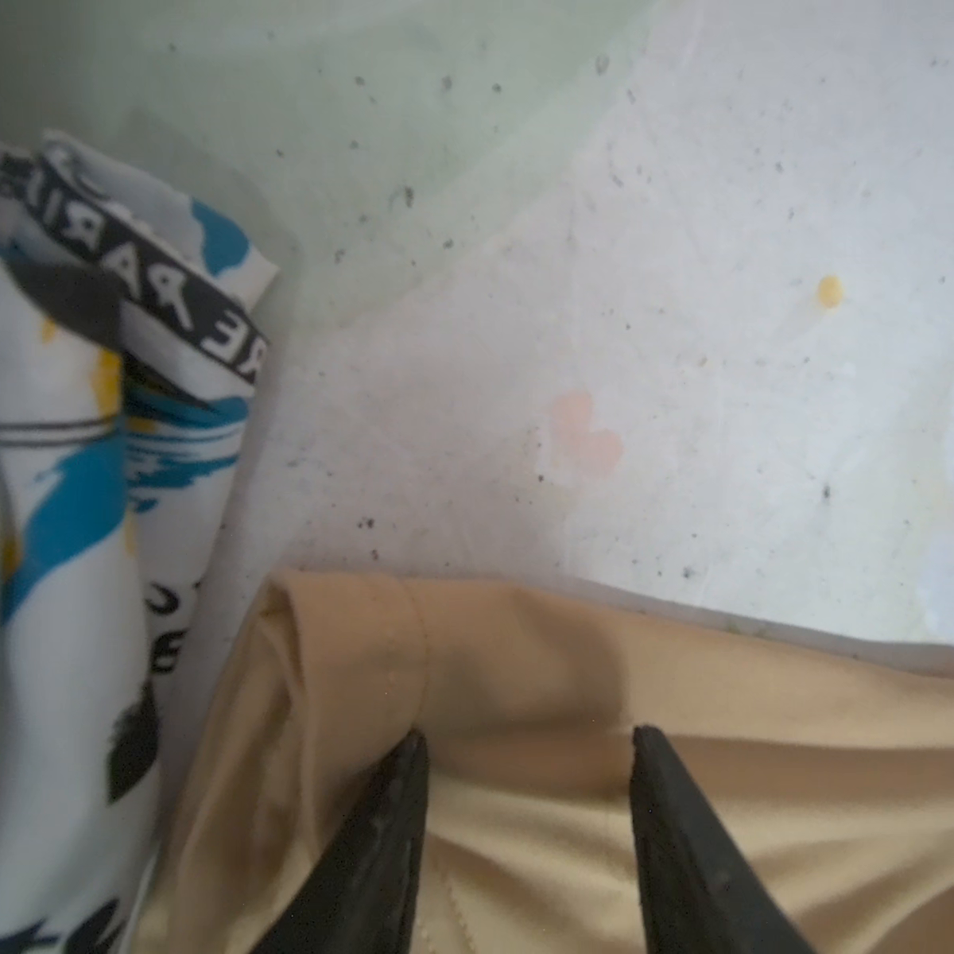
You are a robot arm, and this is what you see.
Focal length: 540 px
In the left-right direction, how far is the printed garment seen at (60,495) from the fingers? 5 cm to the left
